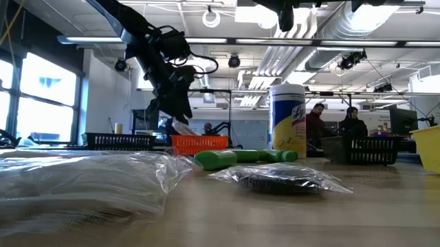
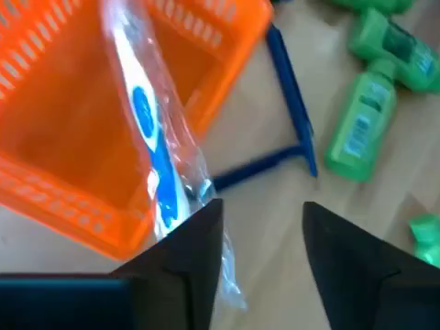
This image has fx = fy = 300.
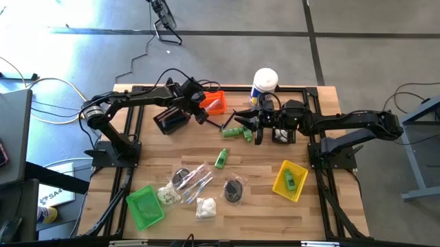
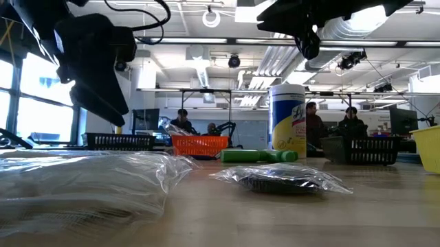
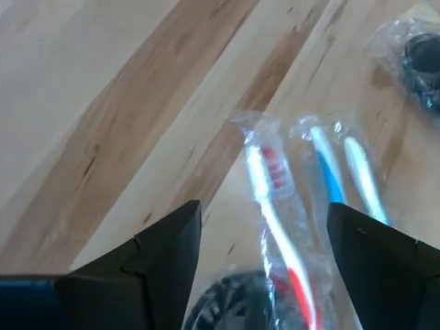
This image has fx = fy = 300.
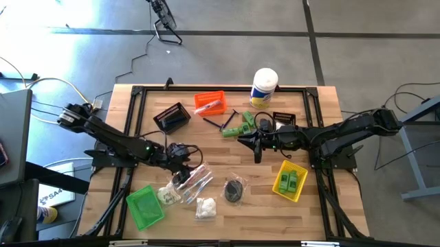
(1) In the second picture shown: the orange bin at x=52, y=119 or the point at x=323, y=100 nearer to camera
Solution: The orange bin at x=52, y=119 is closest.
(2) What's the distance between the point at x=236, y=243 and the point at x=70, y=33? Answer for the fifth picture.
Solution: Around 16 cm, point to point.
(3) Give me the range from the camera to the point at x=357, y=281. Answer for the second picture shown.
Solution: I'd say 7 cm.
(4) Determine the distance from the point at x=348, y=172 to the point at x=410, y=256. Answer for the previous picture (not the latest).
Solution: Looks like 14 cm.
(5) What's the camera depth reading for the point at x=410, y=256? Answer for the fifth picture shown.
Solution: Approximately 6 cm.
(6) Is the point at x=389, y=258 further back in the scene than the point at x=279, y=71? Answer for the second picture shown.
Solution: No
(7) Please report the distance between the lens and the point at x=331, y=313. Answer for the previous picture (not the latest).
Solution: Depth: 17 cm.
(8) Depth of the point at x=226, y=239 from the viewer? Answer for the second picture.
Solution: Close to 20 cm.
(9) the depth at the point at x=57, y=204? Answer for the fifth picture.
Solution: 16 cm, roughly.
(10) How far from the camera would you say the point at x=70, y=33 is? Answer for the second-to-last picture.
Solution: Its depth is about 18 cm.
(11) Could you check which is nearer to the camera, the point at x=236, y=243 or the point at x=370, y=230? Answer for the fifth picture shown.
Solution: Closer: the point at x=370, y=230
